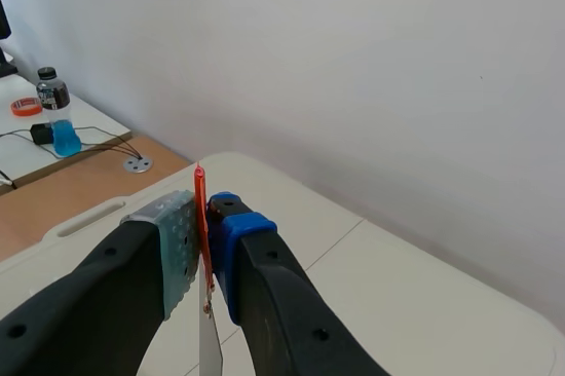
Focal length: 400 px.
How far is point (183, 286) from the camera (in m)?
0.120
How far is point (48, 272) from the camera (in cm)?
48.1
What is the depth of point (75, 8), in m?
1.095
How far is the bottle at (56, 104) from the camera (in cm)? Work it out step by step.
Real size ≈ 22.7 cm
Opposite edges: (45, 67), (71, 154)
Apparent size = √((71 - 45)² + (154 - 67)²) = 91 px
Depth = focal length × real size / apparent size = 400 × 22.7 / 91 = 99.8 cm
